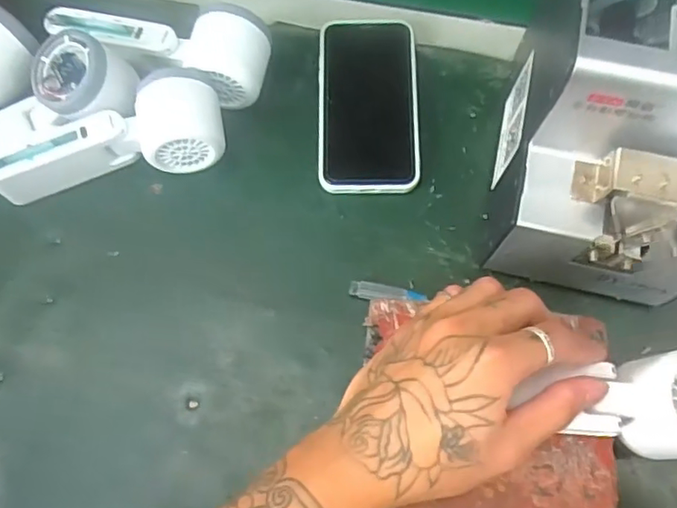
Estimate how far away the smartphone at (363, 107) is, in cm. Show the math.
Edges: (369, 20), (369, 193)
Real size across the view ~ 13.1 cm
Apparent size = 193 - 20 = 173 px
Focal length ~ 570 px
Depth = focal length * real size / apparent size = 570 * 13.1 / 173 = 43.2 cm
